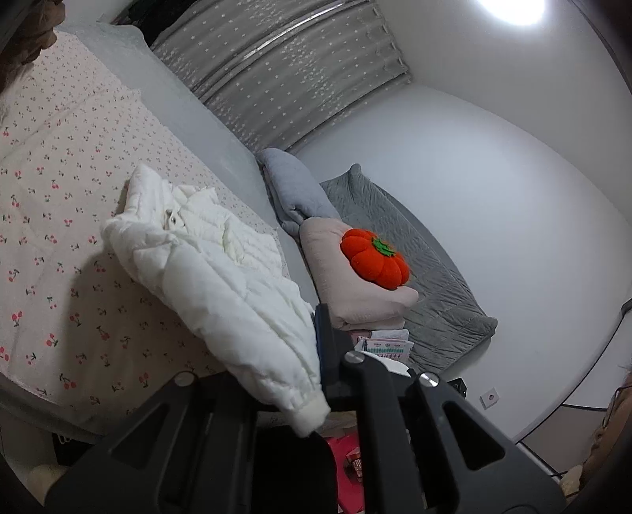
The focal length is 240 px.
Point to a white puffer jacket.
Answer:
(205, 257)

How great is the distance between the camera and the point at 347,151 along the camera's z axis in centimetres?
239.8

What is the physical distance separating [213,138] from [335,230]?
0.739 m

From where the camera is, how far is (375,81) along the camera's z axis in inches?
93.73

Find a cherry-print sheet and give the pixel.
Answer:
(59, 237)

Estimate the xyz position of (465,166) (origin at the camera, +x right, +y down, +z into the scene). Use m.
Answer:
(1.240, -0.663, 1.515)

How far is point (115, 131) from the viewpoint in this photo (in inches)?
14.17

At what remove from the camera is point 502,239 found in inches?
44.63

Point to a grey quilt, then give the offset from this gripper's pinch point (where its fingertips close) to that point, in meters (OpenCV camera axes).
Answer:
(415, 257), offset (0.675, 0.001, 1.276)

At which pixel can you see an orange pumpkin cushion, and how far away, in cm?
(375,259), 102.1 cm

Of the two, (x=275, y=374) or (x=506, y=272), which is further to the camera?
(x=506, y=272)

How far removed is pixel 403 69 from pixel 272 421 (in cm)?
354.8

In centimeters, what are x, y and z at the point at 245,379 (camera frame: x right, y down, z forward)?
(-1.9, 3.9, 6.5)

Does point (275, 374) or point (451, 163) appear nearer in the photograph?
point (275, 374)

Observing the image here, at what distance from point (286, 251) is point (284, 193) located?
1.245 ft

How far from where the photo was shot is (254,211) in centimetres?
90.9

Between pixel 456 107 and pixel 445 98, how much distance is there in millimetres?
257

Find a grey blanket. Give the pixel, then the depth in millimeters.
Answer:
(292, 186), 1244 millimeters

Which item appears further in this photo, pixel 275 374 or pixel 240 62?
pixel 240 62

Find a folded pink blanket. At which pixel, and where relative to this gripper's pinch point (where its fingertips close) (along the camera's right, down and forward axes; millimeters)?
(348, 277), offset (165, 66, 822)

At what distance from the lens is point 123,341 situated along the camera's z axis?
19.8 centimetres

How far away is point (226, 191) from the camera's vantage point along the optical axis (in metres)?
0.752

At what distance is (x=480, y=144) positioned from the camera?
1.506m
